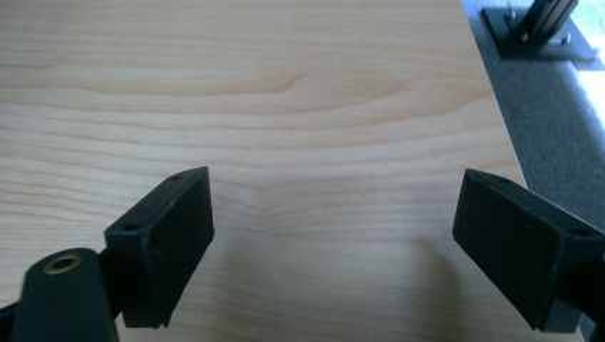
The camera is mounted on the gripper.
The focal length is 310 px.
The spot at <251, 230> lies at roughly 4.4 inches from the camera.
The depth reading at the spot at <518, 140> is 34.6 inches.
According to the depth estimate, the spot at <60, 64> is 6.5 inches from the camera.
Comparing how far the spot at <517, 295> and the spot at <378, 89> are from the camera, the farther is the spot at <378, 89>.
